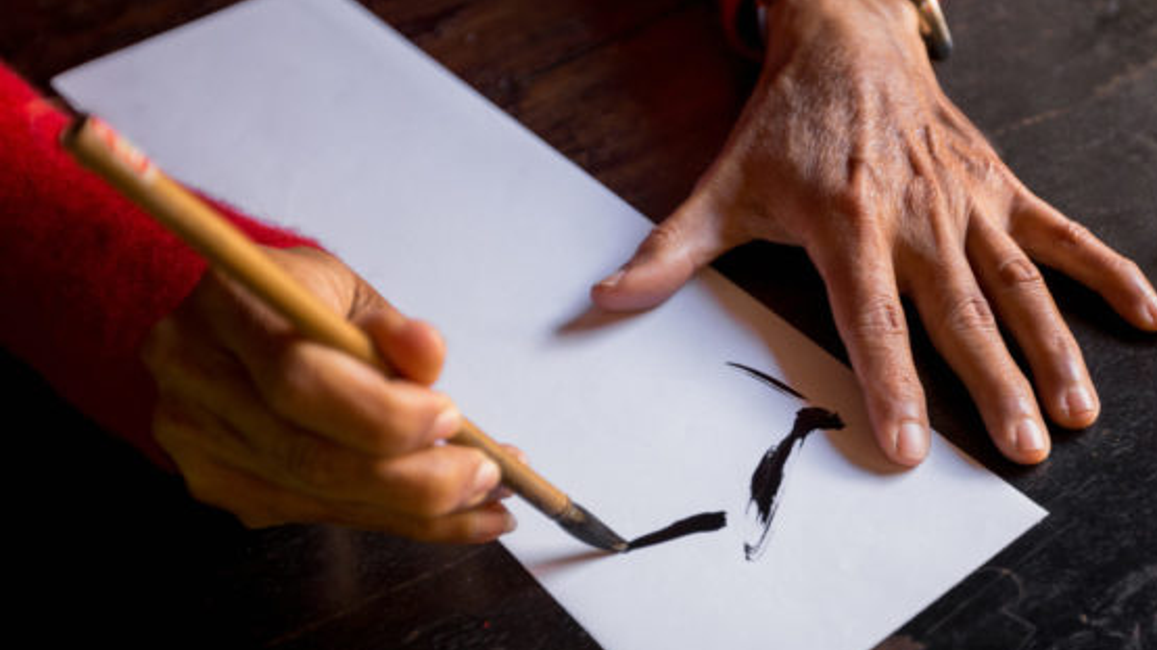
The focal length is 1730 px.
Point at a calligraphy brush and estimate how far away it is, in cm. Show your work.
Location: (295, 299)
Opposite edges: (69, 128), (625, 550)
Size in pixels = sqrt((625 - 69)^2 + (550 - 128)^2) = 698 px
Physical size ≈ 18.4 cm
Distance = focal length * physical size / size in pixels = 1730 * 18.4 / 698 = 45.6 cm
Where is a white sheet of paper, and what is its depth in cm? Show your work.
Location: (573, 370)
Opposite edges: (180, 28), (890, 630)
Size in pixels = sqrt((890 - 180)^2 + (630 - 28)^2) = 931 px
Physical size ≈ 34.1 cm
Distance = focal length * physical size / size in pixels = 1730 * 34.1 / 931 = 63.4 cm
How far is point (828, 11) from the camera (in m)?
0.749
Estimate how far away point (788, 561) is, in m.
0.563
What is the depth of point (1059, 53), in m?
0.754
